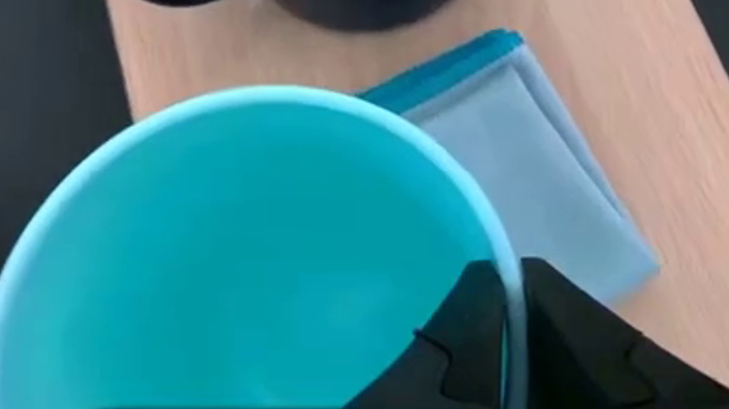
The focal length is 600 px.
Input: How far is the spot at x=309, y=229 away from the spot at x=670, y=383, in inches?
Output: 3.7
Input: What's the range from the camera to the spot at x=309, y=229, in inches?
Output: 5.6
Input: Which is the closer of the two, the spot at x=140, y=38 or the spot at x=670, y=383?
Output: spot at x=670, y=383
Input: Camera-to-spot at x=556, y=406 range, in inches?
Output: 2.9
